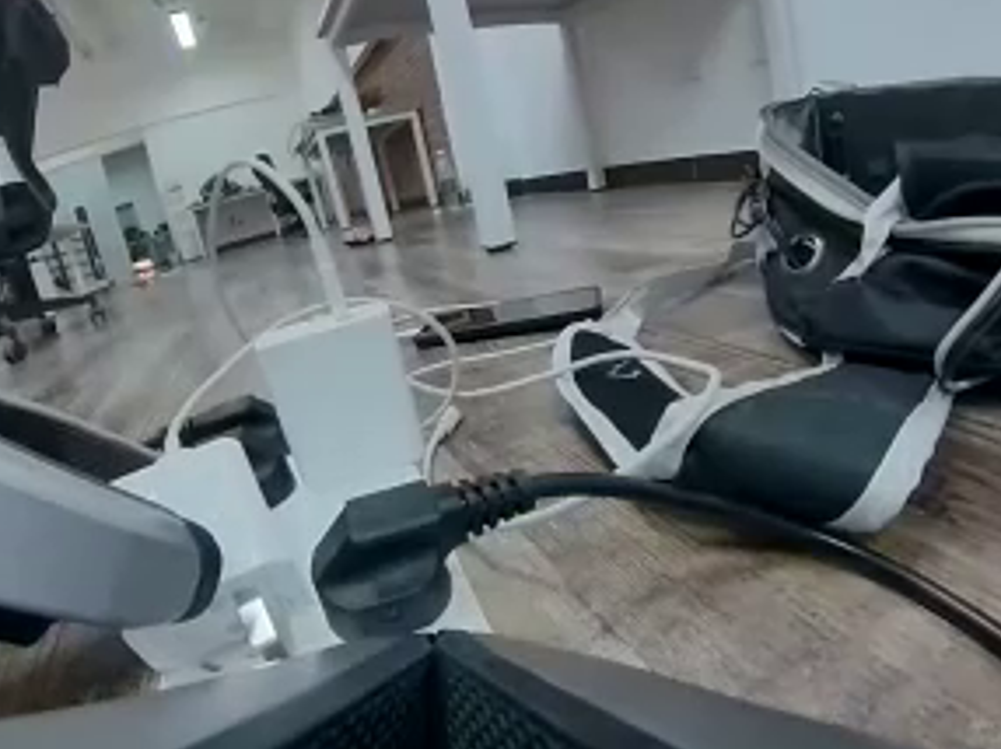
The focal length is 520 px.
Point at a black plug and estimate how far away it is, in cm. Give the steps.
Location: (383, 558)
Endpoints: (359, 499), (445, 570)
Size in the image = √((445 - 359)² + (570 - 499)²) = 112 px
True size ≈ 2.9 cm
Distance = focal length · true size / size in the image = 520 · 2.9 / 112 = 13.5 cm
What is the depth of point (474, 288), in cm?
68.5
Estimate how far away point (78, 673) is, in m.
0.162
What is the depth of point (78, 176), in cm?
505.2
